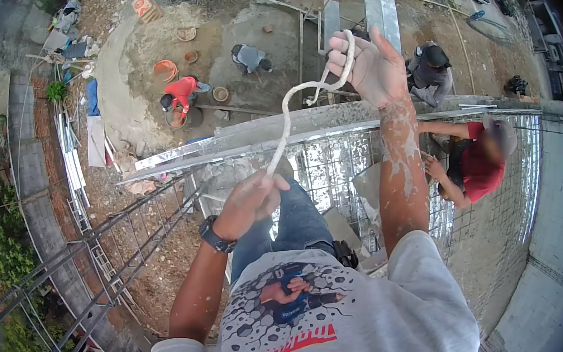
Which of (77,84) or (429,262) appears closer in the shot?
(429,262)

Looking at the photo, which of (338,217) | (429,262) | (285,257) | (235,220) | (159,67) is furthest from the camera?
(159,67)

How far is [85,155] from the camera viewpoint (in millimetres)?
3961

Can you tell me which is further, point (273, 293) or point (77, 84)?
point (77, 84)

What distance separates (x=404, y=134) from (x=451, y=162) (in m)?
1.44

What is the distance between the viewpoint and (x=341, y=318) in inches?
9.03

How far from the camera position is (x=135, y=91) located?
336.8cm

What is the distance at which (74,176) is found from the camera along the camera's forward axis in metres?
3.83

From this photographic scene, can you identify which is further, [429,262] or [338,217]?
[338,217]

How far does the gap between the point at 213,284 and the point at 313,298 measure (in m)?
0.18

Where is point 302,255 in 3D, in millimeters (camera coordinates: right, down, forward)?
(52, 191, 505)

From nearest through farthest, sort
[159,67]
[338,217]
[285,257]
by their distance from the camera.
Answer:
1. [285,257]
2. [338,217]
3. [159,67]

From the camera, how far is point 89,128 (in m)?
3.69

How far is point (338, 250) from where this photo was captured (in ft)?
1.78

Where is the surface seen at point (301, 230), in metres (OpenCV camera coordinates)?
(0.058, 0.155, 0.620)

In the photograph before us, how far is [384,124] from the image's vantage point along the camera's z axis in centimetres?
32.9

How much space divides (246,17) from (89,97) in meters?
4.27

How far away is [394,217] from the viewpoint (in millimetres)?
340

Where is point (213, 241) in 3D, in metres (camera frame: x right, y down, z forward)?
(-0.111, 0.106, 0.336)

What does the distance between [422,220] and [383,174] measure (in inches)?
4.30

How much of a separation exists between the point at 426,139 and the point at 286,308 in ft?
5.24

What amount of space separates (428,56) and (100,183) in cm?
642.2

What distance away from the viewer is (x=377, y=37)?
0.24m
